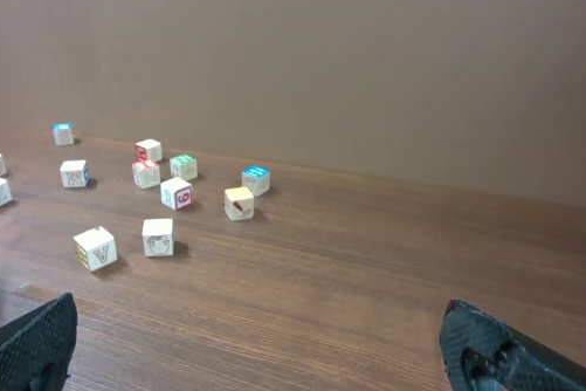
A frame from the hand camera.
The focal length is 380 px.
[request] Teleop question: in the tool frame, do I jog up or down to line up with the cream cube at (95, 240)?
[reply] Down.
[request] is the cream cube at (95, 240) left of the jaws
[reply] Yes.
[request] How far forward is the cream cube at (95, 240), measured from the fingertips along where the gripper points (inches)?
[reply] Roughly 9.8 inches.
